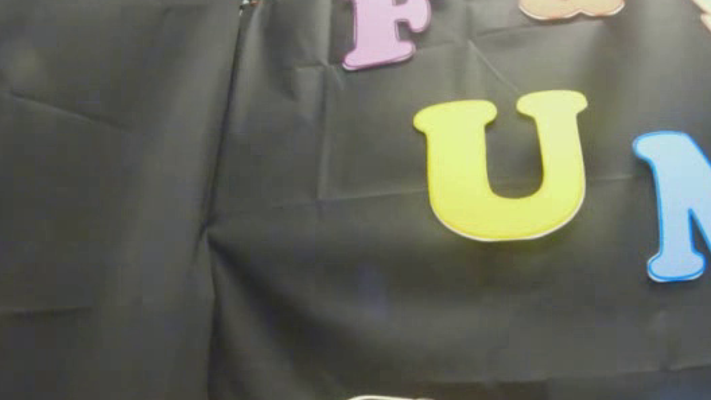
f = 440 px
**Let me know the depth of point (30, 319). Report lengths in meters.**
0.535 m.

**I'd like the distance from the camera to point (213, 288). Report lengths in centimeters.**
93.4 cm.

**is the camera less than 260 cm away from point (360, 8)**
Yes.

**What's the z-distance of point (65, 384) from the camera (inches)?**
21.8 in.

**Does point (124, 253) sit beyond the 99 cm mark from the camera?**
No.

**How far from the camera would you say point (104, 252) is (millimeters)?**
706 mm.

